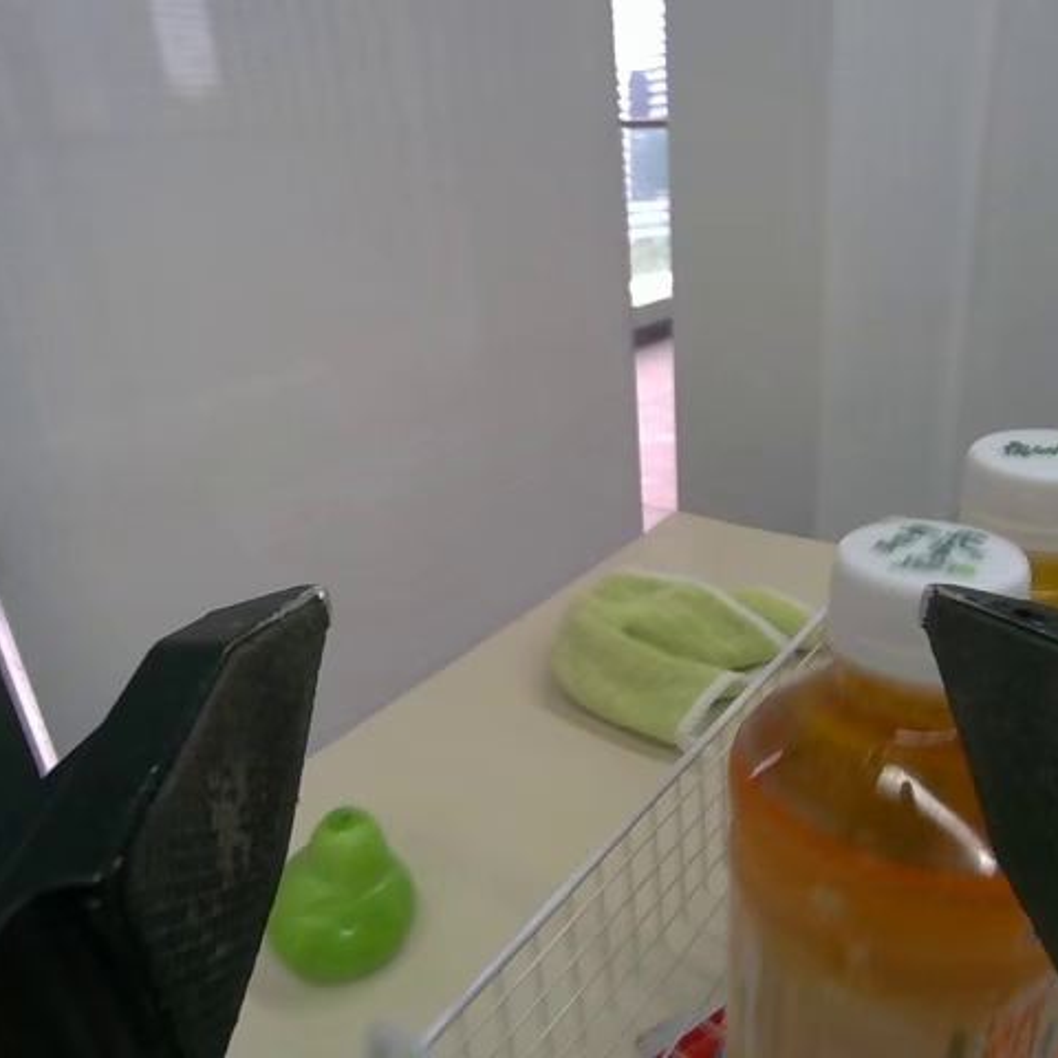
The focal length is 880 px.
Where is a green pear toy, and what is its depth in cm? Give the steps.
Location: (342, 913)
Endpoints: (293, 968), (389, 847)
Size in pixels = sqrt((389 - 293)**2 + (968 - 847)**2) = 154 px
True size ~ 7.6 cm
Depth = focal length * true size / size in pixels = 880 * 7.6 / 154 = 43.4 cm
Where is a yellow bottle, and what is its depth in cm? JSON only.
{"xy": [1048, 490], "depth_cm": 15.7}
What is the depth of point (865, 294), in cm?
91.9
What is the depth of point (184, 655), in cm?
7.4
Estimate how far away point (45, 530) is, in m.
0.583
